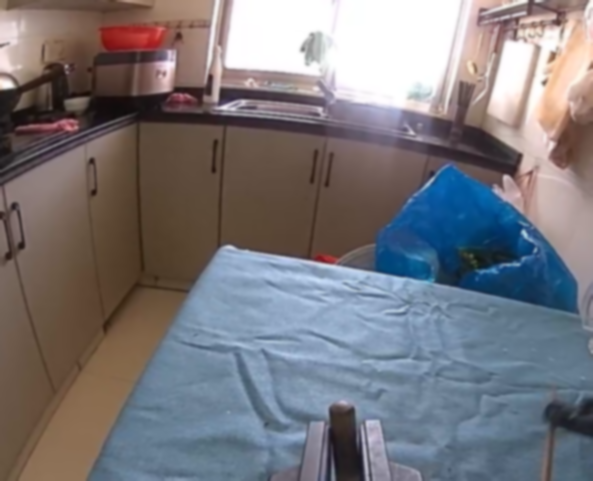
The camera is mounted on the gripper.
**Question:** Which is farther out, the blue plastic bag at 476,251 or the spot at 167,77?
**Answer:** The spot at 167,77 is the farther one.

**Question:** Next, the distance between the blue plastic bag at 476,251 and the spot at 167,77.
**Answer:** Approximately 4 feet.

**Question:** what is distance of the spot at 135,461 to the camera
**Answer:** Around 1 foot.

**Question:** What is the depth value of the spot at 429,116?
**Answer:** Estimated at 6 feet.

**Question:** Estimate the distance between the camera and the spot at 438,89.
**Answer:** Roughly 6 feet.

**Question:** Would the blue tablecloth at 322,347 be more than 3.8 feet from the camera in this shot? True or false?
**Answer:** false

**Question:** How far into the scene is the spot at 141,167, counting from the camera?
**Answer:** 5 feet or so.

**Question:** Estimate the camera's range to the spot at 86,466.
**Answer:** Maybe 3 feet.

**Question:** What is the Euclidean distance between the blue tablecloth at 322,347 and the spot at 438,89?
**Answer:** ~6 feet

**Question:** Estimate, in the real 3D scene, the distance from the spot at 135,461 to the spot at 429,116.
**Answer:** The distance is about 6 feet.

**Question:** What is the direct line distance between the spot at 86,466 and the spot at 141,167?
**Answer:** It comes to 4 feet.

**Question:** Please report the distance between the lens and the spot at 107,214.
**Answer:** Close to 5 feet.

